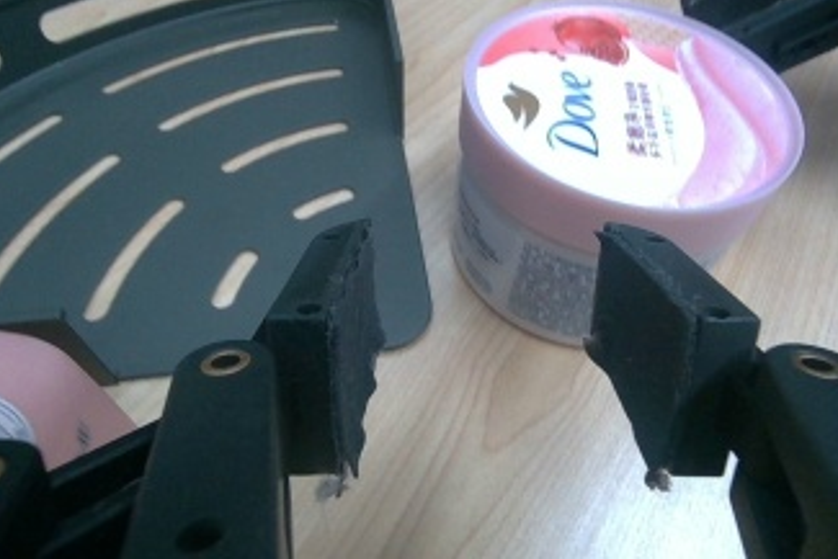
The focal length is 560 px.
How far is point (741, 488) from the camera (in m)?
0.072
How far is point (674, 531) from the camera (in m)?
0.155
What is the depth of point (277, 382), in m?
0.068
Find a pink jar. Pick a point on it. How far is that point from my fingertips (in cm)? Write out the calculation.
Where the fingertips would meet: pixel (483, 287), depth ≈ 11.4 cm
Pink jar: pixel (630, 127), depth ≈ 15.0 cm
Forward = object depth − fingertip depth = 15.0 − 11.4 = 3.6 cm
Right of the fingertips ≈ 4.3 cm
Down from the fingertips ≈ -4.1 cm
Total distance = √(forward² + right² + down²) = √(3.6² + 4.3² + (-4.1)²) = 6.9 cm
